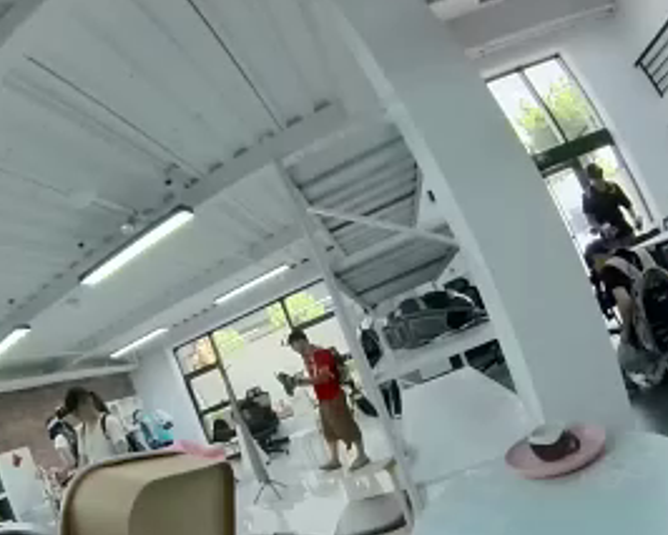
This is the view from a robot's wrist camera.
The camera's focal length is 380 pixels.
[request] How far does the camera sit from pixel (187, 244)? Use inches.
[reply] 148.7 in from the camera.
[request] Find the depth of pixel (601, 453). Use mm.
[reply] 709 mm.
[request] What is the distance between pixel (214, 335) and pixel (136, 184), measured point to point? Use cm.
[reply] About 247.6 cm.
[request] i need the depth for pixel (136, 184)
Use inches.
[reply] 104.3 in.
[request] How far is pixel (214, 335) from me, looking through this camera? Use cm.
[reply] Around 460.4 cm.
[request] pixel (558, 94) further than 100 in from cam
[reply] Yes
